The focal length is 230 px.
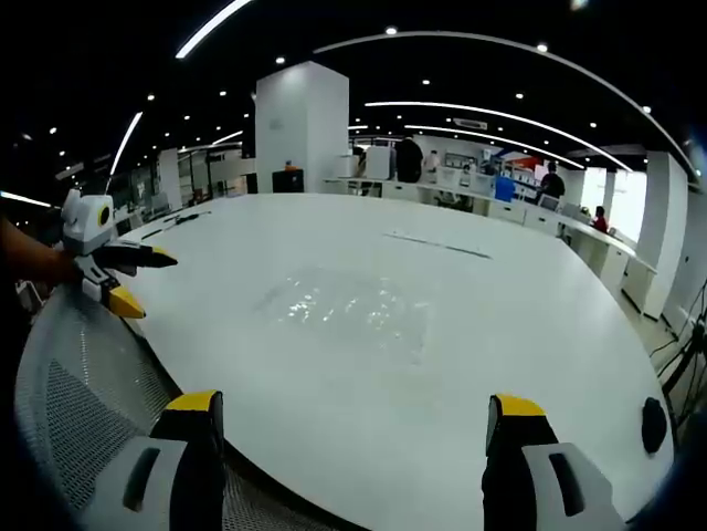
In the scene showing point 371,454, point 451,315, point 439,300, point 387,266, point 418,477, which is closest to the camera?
point 418,477

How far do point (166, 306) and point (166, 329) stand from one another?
7.1 centimetres

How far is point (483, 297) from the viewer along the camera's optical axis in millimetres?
353

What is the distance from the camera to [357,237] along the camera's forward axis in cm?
60.2

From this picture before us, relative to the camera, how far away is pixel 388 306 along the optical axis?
1.079 feet

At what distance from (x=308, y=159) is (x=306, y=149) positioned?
138mm

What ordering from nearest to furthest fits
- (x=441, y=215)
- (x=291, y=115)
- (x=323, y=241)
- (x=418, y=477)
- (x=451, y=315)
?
(x=418, y=477) < (x=451, y=315) < (x=323, y=241) < (x=441, y=215) < (x=291, y=115)

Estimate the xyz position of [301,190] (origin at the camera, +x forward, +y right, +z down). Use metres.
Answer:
(2.667, -0.651, -1.142)

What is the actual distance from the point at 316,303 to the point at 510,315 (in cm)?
30.0

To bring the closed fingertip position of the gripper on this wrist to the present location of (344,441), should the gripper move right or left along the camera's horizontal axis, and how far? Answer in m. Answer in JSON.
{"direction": "left", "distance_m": 0.019}

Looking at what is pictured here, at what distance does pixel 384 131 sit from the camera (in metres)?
5.116

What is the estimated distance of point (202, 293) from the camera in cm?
35.0

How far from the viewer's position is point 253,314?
1.010ft

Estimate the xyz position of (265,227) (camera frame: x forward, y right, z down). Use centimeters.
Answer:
(69.7, -28.2, -18.1)

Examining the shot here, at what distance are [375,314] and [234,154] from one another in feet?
20.848

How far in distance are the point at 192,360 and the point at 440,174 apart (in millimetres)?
2972

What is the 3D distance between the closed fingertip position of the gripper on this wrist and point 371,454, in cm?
8.1

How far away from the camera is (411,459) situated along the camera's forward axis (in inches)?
5.60

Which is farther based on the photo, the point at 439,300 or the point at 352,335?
the point at 439,300

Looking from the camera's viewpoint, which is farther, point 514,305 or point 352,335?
point 514,305

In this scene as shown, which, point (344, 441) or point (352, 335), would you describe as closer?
point (344, 441)

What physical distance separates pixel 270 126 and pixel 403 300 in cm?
332.6

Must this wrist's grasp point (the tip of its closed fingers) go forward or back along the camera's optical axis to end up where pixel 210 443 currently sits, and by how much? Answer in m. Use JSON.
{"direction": "back", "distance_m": 0.069}

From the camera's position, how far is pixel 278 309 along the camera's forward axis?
0.320 meters

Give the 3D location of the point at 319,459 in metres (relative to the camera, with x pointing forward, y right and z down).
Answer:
(0.143, -0.027, 0.136)

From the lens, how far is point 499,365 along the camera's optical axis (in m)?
0.223

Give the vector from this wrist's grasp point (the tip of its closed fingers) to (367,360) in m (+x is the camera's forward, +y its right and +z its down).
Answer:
(0.115, 0.003, 0.026)
